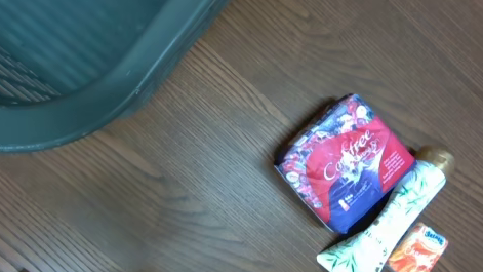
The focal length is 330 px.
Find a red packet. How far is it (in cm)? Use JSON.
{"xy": [416, 254], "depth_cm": 42.7}
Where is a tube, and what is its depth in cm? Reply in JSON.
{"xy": [355, 259], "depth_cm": 40.4}
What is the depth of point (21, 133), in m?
0.178
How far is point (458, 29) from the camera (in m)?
0.458
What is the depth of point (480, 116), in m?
0.467
